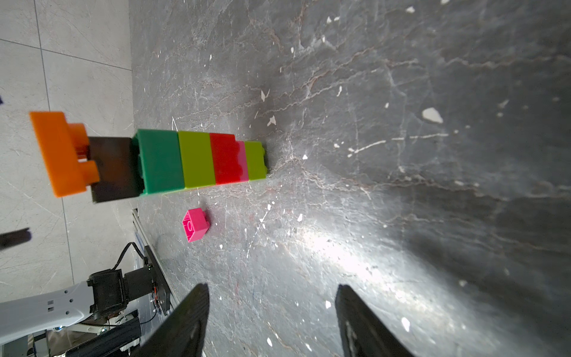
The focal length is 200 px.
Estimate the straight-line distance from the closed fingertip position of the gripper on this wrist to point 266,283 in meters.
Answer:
0.113

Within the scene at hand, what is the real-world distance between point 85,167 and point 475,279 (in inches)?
7.12

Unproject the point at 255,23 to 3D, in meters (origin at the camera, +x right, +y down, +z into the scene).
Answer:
(-0.018, -0.129, 0.179)

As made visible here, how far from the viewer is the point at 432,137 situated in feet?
0.317

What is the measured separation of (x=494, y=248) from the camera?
85 millimetres

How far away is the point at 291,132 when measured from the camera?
0.160 m

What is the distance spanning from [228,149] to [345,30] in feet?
0.337

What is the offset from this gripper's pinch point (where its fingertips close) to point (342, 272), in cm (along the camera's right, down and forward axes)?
(4.5, 0.9, 4.2)

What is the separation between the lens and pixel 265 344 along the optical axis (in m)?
0.208

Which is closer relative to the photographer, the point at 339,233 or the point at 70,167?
the point at 70,167

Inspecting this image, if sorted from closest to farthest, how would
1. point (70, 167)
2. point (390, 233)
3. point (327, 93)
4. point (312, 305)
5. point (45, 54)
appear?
1. point (70, 167)
2. point (390, 233)
3. point (327, 93)
4. point (312, 305)
5. point (45, 54)

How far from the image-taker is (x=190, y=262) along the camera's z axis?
345 mm

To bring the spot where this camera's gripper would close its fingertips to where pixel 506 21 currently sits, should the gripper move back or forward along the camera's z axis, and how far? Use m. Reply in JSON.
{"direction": "back", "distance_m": 0.018}

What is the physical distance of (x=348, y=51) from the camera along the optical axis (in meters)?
0.122

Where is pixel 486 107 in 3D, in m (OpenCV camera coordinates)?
(0.088, -0.028, 0.083)

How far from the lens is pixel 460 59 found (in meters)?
0.088

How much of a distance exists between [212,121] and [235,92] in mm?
58

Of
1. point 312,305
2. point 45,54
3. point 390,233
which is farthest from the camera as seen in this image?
point 45,54

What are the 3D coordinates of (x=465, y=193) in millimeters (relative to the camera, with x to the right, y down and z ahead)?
(85, 6, 90)

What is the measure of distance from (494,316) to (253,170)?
0.150 m

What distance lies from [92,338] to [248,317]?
2.802 ft

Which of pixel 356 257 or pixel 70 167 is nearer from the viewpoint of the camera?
pixel 70 167

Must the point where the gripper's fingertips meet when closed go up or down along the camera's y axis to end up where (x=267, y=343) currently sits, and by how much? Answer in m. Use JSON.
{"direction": "down", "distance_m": 0.107}

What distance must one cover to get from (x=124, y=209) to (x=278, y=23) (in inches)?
31.33

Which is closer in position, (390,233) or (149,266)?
(390,233)

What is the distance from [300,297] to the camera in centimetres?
16.7

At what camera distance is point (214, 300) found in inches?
11.34
